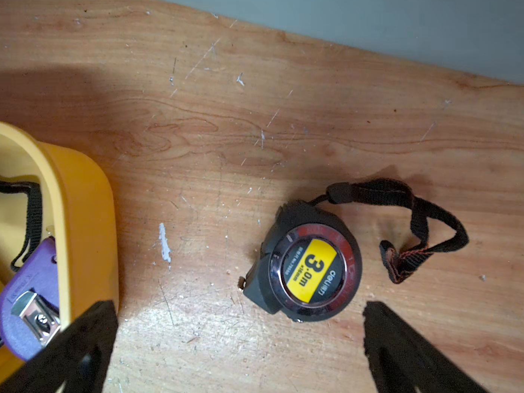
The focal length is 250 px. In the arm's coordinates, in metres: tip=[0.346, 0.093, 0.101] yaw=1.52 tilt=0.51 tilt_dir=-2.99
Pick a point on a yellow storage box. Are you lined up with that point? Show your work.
Yellow storage box: at (82, 203)
Spot straight below the gripper: (254, 270)
Offset right in the picture ~ -0.102 m
Offset up in the picture ~ 0.035 m
Picture right, in the arm's axes = (cos(yaw), sin(yaw)) = (cos(1.52), sin(1.52)) = (0.051, 0.999)
Picture up, in the arm's axes = (-sin(yaw), cos(yaw)) = (-0.999, 0.051)
Move = offset right * picture right + offset up * picture up = -0.102 * (0.051, 0.999) + 0.035 * (-0.999, 0.051) = (-0.040, -0.100) m
New position = tip + move = (0.346, 0.093) + (-0.040, -0.100) = (0.306, -0.007) m
Distance to move = sqrt((-0.040)**2 + (-0.100)**2) = 0.108 m
Lined up (within 0.02 m)? 0.108 >= 0.02, so no
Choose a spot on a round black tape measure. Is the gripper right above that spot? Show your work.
Round black tape measure: at (311, 273)
Spot straight below the gripper: (254, 270)
Offset right in the picture ~ 0.032 m
Offset up in the picture ~ -0.001 m
Picture right, in the arm's axes = (cos(yaw), sin(yaw)) = (cos(1.52), sin(1.52)) = (0.051, 0.999)
Picture up, in the arm's axes = (-sin(yaw), cos(yaw)) = (-0.999, 0.051)
Move = offset right * picture right + offset up * picture up = 0.032 * (0.051, 0.999) + (-0.001) * (-0.999, 0.051) = (0.003, 0.032) m
New position = tip + move = (0.346, 0.093) + (0.003, 0.032) = (0.349, 0.125) m
Distance to move = sqrt(0.003**2 + 0.032**2) = 0.032 m
Lined up (within 0.02 m)? 0.032 >= 0.02, so no
